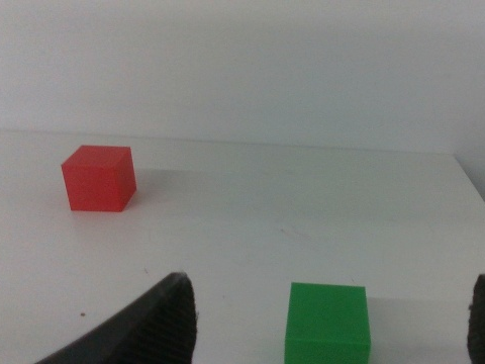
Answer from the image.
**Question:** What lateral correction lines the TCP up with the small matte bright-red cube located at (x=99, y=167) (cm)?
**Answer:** 21.1 cm left

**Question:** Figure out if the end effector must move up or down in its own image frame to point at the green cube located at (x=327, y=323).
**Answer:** down

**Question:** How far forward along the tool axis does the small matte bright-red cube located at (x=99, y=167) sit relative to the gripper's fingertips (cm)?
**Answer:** 31.7 cm

